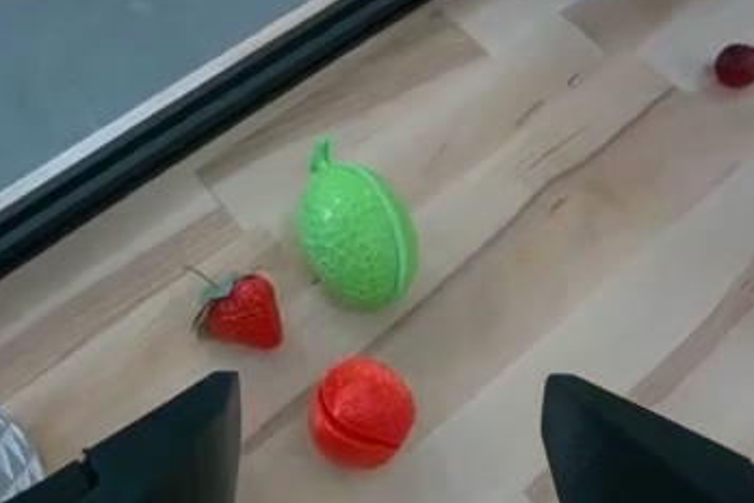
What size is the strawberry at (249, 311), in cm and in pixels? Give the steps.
Physical size ≈ 3.5 cm
Edges: (198, 311), (278, 311)
Size in the image = 278 - 198 = 80 px
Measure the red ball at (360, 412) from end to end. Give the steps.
Physical size ≈ 4.4 cm
Edges: (336, 462), (384, 365)
Size in the image = √((384 - 336)² + (462 - 365)²) = 108 px
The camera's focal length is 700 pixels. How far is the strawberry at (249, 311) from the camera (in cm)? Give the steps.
Distance from the camera = focal length · physical size / size in the image = 700 · 3.5 / 80 = 30.6 cm
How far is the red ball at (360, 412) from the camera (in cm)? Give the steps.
Distance from the camera = focal length · physical size / size in the image = 700 · 4.4 / 108 = 28.5 cm
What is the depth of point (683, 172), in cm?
36.7
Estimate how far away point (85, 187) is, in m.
0.34
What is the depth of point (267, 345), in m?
0.32
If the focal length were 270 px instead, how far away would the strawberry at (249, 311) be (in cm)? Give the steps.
Distance from the camera = focal length · physical size / size in the image = 270 · 3.5 / 80 = 11.8 cm
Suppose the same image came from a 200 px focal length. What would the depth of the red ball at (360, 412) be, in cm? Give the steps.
Distance from the camera = focal length · physical size / size in the image = 200 · 4.4 / 108 = 8.1 cm
